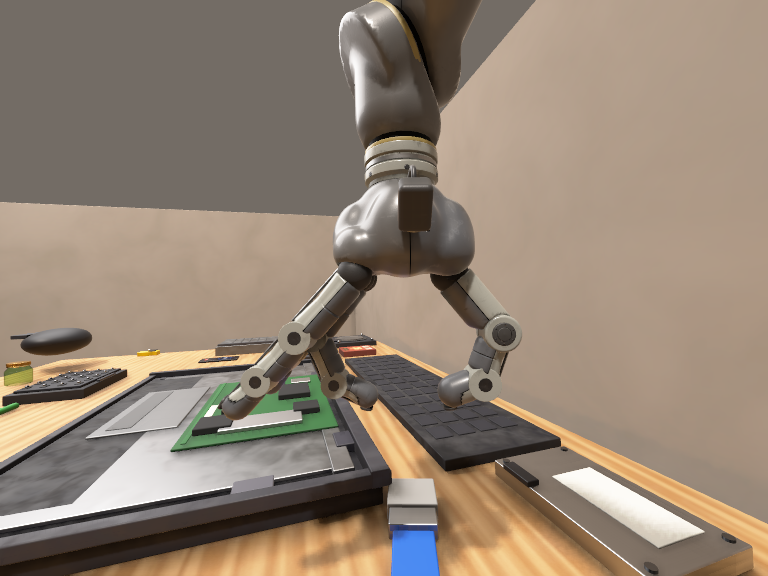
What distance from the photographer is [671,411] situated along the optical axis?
520 millimetres

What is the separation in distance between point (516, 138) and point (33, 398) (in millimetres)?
1482

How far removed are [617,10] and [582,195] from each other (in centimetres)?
32.2

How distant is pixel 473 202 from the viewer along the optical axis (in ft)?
3.43

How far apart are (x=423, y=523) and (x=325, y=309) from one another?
0.29 meters

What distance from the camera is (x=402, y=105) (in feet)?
0.77

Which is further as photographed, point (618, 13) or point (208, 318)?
point (208, 318)

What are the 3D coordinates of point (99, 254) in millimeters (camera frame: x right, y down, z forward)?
(-2019, -238, 2310)

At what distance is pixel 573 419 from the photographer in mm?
698

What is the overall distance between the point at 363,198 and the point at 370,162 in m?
0.03

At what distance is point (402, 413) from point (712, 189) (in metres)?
0.63

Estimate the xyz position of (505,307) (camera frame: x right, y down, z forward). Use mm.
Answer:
(338, 54, 905)

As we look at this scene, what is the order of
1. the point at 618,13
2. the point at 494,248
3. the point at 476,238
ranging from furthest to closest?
the point at 476,238 → the point at 494,248 → the point at 618,13

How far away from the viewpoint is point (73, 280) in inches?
89.08

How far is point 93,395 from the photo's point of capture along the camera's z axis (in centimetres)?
95.8

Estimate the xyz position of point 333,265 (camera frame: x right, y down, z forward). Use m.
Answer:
(-0.433, -0.193, 2.792)

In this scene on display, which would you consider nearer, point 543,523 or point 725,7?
point 543,523

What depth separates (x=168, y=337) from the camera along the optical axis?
242.0 centimetres

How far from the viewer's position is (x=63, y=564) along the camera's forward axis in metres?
0.32

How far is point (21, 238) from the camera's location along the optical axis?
86.08 inches

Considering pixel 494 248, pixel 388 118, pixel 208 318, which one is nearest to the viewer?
pixel 388 118

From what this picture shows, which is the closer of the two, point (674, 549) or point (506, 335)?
point (506, 335)

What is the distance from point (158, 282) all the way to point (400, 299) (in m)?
1.89
